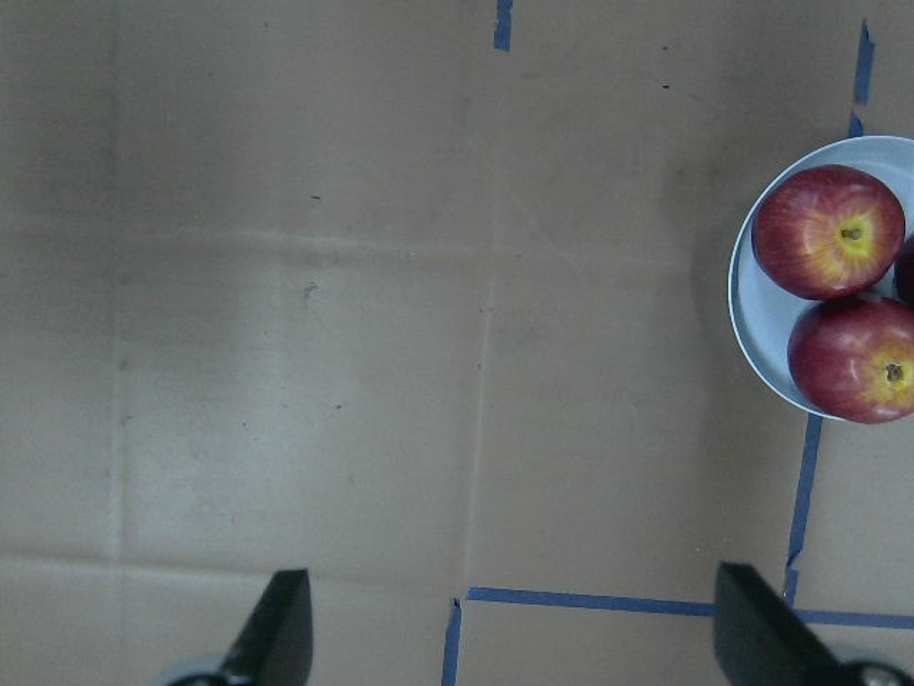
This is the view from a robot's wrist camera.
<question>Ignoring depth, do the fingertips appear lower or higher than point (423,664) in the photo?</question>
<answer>higher</answer>
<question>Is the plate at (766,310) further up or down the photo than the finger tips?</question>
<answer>up</answer>
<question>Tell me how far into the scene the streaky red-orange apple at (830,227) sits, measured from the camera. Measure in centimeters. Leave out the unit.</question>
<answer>36.8</answer>
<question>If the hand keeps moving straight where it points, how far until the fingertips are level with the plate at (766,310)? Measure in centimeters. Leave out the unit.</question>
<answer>28.4</answer>
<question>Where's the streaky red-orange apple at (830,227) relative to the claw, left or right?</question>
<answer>right</answer>
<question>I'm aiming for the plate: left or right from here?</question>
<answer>right</answer>
